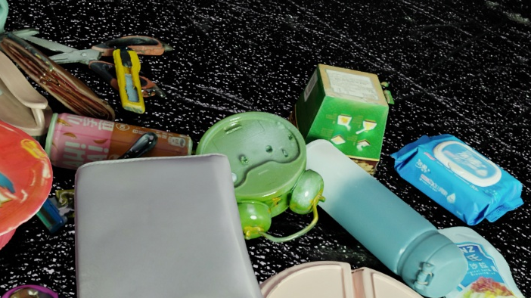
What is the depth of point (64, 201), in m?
0.679
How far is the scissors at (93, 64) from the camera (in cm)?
92.4
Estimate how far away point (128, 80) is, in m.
0.864
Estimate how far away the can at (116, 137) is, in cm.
73.7
